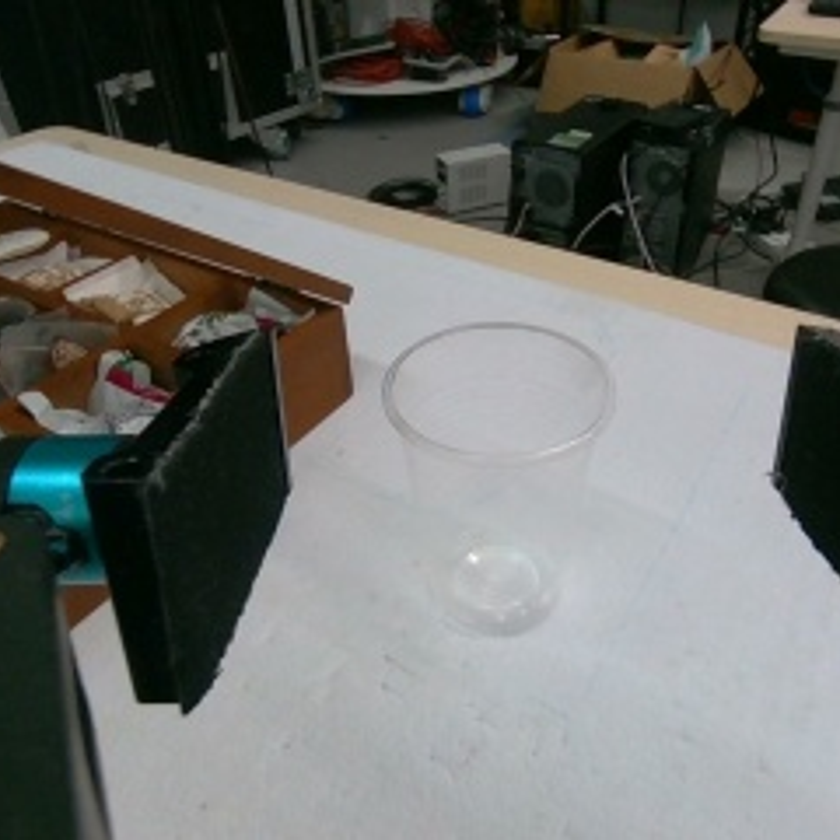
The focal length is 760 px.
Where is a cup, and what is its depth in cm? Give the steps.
Position in the image: (502, 397)
Edges: (481, 324), (550, 610)
Size in the image = √((550 - 481)² + (610 - 324)²) = 294 px
Actual size ≈ 10.4 cm
Depth = focal length · actual size / size in the image = 760 · 10.4 / 294 = 26.9 cm
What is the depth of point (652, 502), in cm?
32.3
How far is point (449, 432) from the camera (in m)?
0.27
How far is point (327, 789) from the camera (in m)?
0.23
